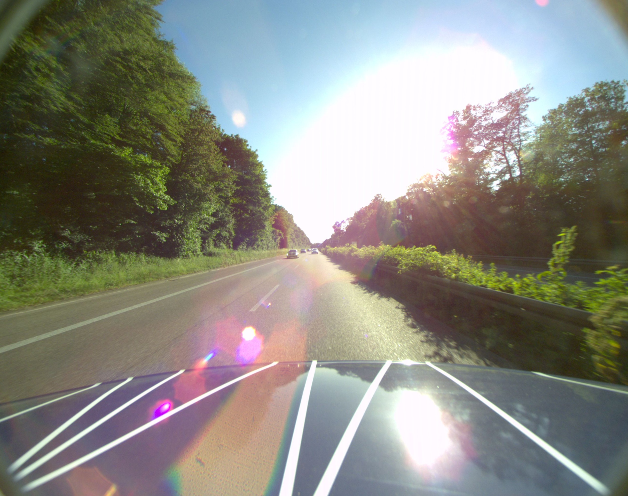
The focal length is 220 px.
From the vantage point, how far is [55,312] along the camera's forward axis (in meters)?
6.50

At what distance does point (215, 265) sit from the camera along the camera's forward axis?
1899 cm

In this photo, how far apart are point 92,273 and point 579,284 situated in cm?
2256

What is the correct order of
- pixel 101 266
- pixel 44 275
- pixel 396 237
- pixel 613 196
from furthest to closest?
pixel 396 237
pixel 613 196
pixel 101 266
pixel 44 275

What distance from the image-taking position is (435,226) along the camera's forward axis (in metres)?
33.5

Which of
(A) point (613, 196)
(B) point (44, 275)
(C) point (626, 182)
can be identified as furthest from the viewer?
(A) point (613, 196)

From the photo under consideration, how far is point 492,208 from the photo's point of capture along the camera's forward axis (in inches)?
971

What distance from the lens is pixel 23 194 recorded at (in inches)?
359

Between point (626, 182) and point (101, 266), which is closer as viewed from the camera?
point (101, 266)

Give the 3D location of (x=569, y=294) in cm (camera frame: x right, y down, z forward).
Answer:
(936, 164, 813)

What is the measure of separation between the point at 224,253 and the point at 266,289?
1891 cm

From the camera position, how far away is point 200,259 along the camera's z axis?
2027cm

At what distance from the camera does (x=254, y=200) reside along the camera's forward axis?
42.0m

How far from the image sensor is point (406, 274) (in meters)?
6.74

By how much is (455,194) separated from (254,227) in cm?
3565

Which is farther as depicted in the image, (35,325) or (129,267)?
(129,267)

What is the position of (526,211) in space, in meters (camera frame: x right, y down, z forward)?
(24.88, -4.55, 25.98)

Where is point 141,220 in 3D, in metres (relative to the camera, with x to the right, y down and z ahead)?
(-11.98, -2.08, 15.18)

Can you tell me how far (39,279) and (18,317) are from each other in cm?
283

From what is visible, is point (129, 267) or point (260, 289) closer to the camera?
point (260, 289)

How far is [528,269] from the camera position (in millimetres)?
15454

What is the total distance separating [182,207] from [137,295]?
12.1 meters

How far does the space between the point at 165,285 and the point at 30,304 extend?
4.69 m
